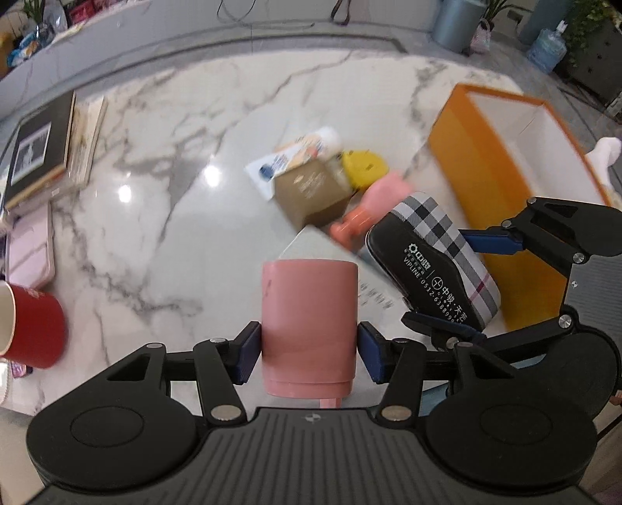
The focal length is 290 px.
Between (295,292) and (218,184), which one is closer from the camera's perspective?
(295,292)

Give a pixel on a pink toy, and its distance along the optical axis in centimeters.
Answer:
(373, 206), 28.6 centimeters

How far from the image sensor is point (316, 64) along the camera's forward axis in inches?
16.99

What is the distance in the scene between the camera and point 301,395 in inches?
4.88

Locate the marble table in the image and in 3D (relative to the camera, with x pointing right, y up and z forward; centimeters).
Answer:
[163,218], at (-17.4, 4.8, 30.9)

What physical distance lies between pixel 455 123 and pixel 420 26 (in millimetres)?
1713

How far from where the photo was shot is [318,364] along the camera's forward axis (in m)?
0.125

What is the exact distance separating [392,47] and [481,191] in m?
1.393

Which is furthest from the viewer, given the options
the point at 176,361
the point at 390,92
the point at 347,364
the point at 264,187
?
the point at 390,92

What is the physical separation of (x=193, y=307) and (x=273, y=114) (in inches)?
11.08

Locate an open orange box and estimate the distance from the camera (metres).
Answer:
[502, 179], 0.243 metres

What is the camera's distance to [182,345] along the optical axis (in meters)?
0.263

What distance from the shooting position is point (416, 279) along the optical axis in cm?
16.6

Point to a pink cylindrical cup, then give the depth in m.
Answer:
[309, 330], 0.127 m

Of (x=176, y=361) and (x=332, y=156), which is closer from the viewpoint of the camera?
(x=176, y=361)

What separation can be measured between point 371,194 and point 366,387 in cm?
19.5

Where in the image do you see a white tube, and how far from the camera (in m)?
[299, 155], 0.324 m

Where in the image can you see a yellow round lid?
(364,167)

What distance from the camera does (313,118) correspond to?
0.377 m

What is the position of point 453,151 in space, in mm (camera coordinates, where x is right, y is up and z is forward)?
(173, 131, 307)

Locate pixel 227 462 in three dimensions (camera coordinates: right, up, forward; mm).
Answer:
(-16, -39, 44)

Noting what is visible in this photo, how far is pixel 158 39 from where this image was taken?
1103mm

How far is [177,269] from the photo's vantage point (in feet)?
0.950
